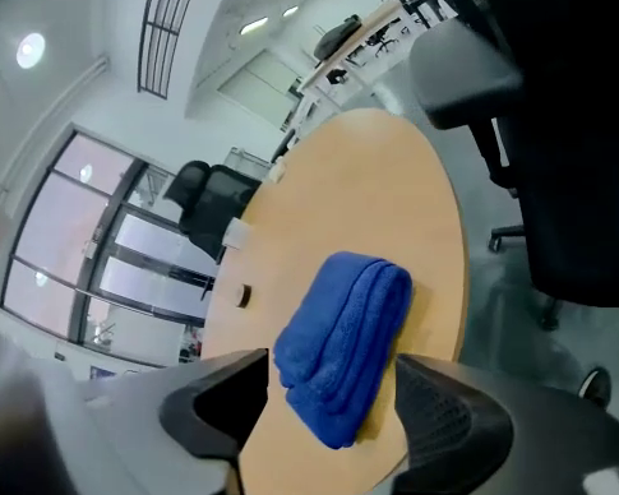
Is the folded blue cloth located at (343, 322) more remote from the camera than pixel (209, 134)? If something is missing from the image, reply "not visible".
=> Nope.
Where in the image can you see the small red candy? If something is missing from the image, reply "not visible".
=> not visible
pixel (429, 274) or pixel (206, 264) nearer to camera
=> Pixel (429, 274) is nearer the lens.
